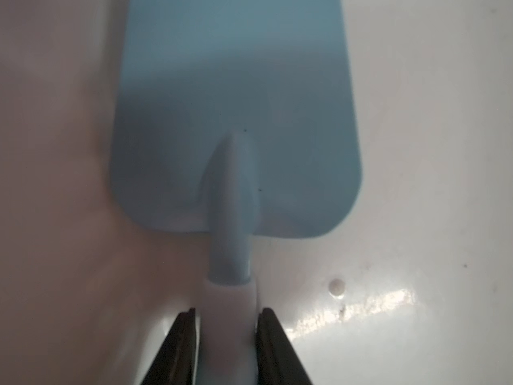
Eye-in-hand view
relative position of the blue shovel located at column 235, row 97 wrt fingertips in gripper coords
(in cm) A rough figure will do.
Right: 0 cm / up: 7 cm / forward: 3 cm

